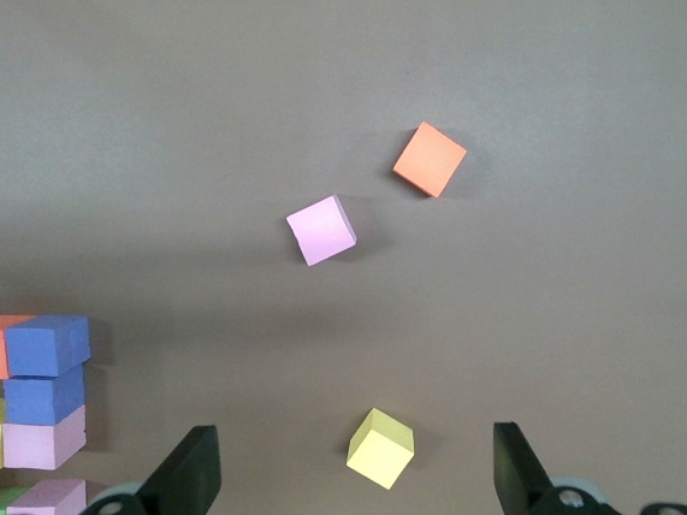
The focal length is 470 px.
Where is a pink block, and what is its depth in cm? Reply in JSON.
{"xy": [321, 229], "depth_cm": 52.3}
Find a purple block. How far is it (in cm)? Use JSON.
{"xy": [54, 503], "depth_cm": 59.5}
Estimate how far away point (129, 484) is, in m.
0.65
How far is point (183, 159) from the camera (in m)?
0.57
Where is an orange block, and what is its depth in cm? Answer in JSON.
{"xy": [428, 160], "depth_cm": 51.2}
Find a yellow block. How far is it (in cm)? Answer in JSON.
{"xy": [380, 451], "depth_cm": 57.6}
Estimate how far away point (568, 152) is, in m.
0.57
